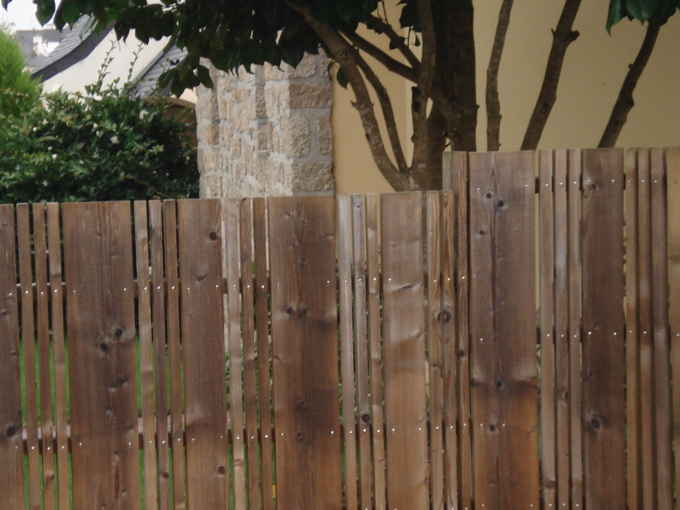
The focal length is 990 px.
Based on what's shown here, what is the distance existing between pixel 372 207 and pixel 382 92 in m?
1.13

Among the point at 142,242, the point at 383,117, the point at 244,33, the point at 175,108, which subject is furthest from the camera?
the point at 175,108

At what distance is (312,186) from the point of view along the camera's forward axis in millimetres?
6829

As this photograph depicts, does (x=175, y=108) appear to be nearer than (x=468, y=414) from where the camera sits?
No

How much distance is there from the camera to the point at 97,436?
3.79 metres

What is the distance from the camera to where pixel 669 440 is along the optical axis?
4089 mm

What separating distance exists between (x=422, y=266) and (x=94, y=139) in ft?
27.8

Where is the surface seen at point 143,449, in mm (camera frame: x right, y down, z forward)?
(-777, 770, 3841)

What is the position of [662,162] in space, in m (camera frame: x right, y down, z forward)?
(1.30, -0.37, 4.08)

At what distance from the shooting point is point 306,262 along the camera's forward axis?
3.93 m

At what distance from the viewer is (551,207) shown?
13.3 ft

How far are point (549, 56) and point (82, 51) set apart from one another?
1750 cm

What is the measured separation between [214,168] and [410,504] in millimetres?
7041

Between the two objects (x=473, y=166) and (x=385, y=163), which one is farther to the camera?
(x=385, y=163)

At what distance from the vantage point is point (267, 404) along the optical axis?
394cm

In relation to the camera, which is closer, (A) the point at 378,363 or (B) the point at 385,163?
(A) the point at 378,363

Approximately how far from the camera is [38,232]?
371 cm

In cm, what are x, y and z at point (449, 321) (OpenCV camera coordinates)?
(45, 27, 403)

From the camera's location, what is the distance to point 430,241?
4016 millimetres

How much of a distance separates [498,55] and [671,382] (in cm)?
176

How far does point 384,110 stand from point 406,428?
173 cm

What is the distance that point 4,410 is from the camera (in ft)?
12.2

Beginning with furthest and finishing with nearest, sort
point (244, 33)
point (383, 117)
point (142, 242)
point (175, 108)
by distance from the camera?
point (175, 108) > point (383, 117) > point (244, 33) > point (142, 242)
